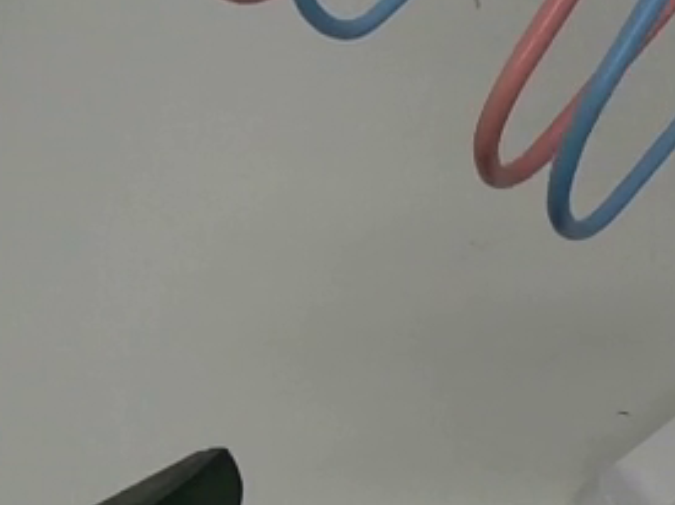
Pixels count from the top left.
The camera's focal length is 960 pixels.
Q: The surface at (310, 236) is how far from the surface at (89, 307) in centimeters? Roughly is fine. Digits only.
A: 12
Q: At what distance from the camera does the surface at (197, 268) appear in centimeters? Roughly is fine. Digits only.
A: 50
Q: For my depth test, please say which of the surface at (278, 229) and the surface at (663, 339) is the farther object.
A: surface at (278, 229)
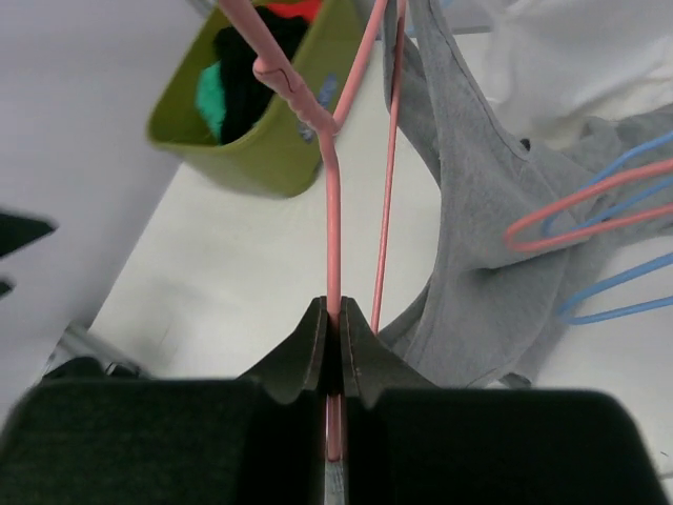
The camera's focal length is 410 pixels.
Q: The surface at (655, 119) is how far from the surface at (194, 239) in centimeters? Roughly is fine. Digits only.
A: 71
Q: At what distance from the camera does the surface at (623, 118) appear in centimeters? Roughly is fine. Digits only.
A: 46
Q: For my depth test, please say which of the surface at (655, 119) and the surface at (194, 239) is the farther object.
A: surface at (194, 239)
